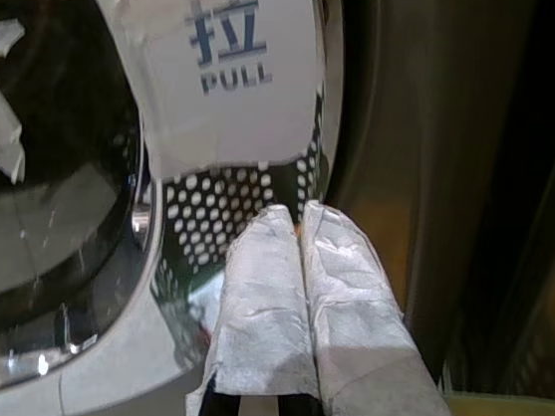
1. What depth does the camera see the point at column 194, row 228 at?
About 0.249 m.
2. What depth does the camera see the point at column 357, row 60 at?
About 0.206 m.
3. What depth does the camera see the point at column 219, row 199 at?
About 0.236 m.
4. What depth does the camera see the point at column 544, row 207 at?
About 0.285 m.
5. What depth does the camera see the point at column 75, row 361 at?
About 0.341 m.
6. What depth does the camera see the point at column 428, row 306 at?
About 0.359 m.
